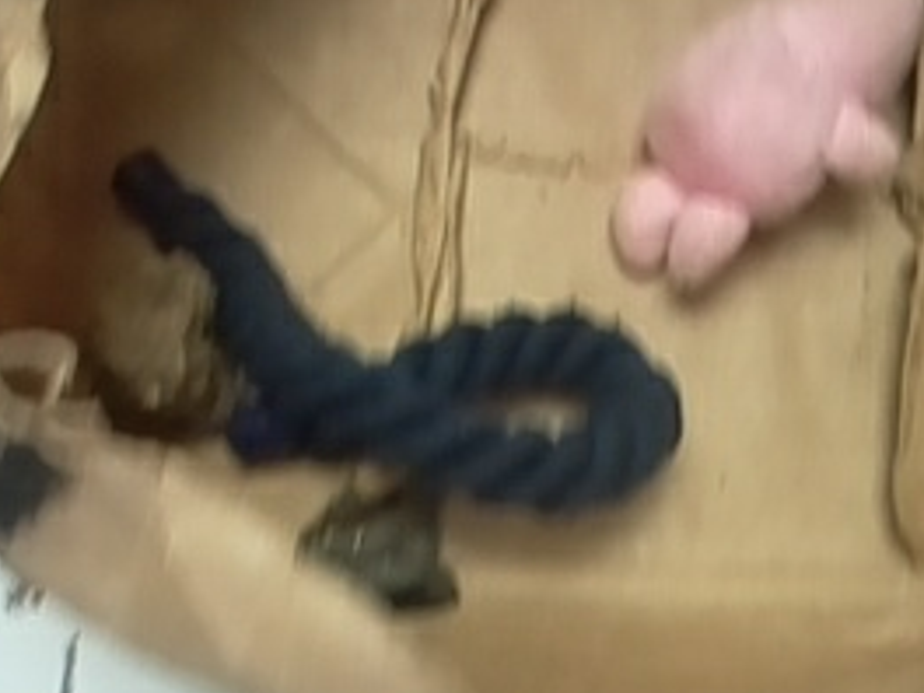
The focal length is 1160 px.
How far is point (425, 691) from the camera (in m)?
0.130
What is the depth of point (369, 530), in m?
0.248
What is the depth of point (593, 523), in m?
0.259
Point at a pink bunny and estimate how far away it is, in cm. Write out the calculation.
Location: (768, 106)
Edge pixels: (757, 2), (894, 166)
Size in the image = √((894 - 757)² + (166 - 2)²) = 214 px
Actual size ≈ 4.4 cm
Depth = focal length × actual size / size in the image = 1160 × 4.4 / 214 = 23.9 cm
